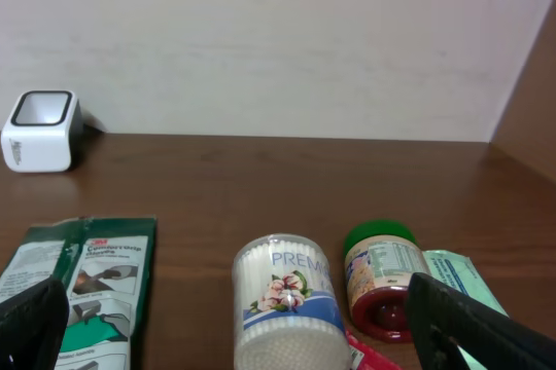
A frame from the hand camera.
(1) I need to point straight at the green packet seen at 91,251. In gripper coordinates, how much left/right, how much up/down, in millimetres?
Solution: left by 136 millimeters, then down by 122 millimeters
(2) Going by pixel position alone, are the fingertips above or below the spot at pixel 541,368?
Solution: above
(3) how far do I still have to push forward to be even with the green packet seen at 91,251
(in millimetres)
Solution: 192 millimeters
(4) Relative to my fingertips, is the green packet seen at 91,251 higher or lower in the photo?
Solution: higher
